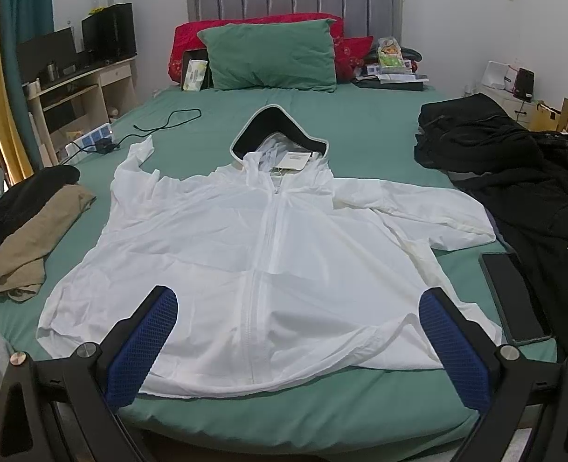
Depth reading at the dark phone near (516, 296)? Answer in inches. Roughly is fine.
11 inches from the camera.
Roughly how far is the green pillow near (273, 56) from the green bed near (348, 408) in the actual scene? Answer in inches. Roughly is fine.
I'd say 51 inches.
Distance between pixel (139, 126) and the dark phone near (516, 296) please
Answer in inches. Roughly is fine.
Estimated: 46 inches.
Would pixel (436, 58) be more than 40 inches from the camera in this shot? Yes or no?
Yes
